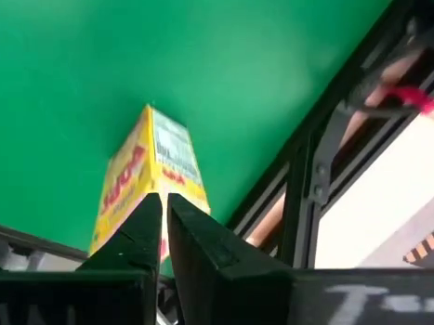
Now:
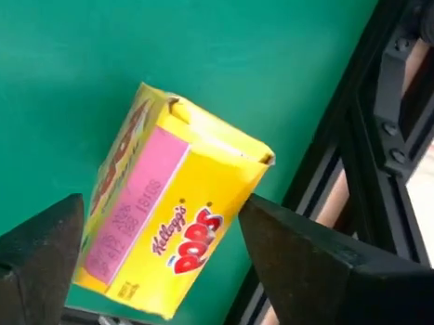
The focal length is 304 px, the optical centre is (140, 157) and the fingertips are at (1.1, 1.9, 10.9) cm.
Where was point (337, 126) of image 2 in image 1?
[293, 154]
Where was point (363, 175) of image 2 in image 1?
[295, 198]
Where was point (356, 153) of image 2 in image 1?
[296, 181]
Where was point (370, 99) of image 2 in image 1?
[316, 143]
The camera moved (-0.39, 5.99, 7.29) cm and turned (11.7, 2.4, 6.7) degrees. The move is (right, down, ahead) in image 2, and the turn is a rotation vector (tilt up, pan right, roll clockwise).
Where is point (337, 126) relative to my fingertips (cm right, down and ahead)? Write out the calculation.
Same point in image 1: (293, 154)
Lens distortion: small
With the camera's turn undone = (293, 154) rotated by (-11.7, -2.4, -6.7) degrees = (281, 199)
Shift in y = 199 - 126 = 73 px
Pixels from centre = 199 - 157 = 42 px
Depth = (focal length × move down - pixels from centre × move ahead) / shift = (304 × 5.99 - 42 × 7.29) / 73 = (1820.96 - 306.18) / 73 = 1514.78 / 73 = 20.8 cm
Right of the camera ≈ 13.7 cm
Down from the camera ≈ -2.1 cm
From the fingertips = (right, down, depth) - fingertips = (13.7, -2.1, 20.8) - (1.1, 1.9, 10.9) = (12.6, -4.0, 9.9) cm
If I closed now, would that point be between the fingertips? no
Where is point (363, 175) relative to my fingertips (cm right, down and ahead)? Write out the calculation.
Same point in image 1: (295, 198)
Lens distortion: small
With the camera's turn undone = (295, 198) rotated by (-11.7, -2.4, -6.7) degrees = (293, 244)
Shift in x = 293 - 363 = -70 px
Pixels from centre = 293 - 140 = 153 px
Depth = (focal length × move right - pixels from centre × move ahead) / shift = (304 × (-0.39) - 153 × 7.29) / (-70) = (-118.56 - 1115.37) / (-70) = -1233.93 / (-70) = 17.6 cm
Right of the camera ≈ 13.1 cm
Down from the camera ≈ 1.0 cm
From the fingertips = (right, down, depth) - fingertips = (13.1, 1.0, 17.6) - (1.1, 1.9, 10.9) = (12.0, -0.9, 6.7) cm
If I closed now, would that point be between the fingertips? no
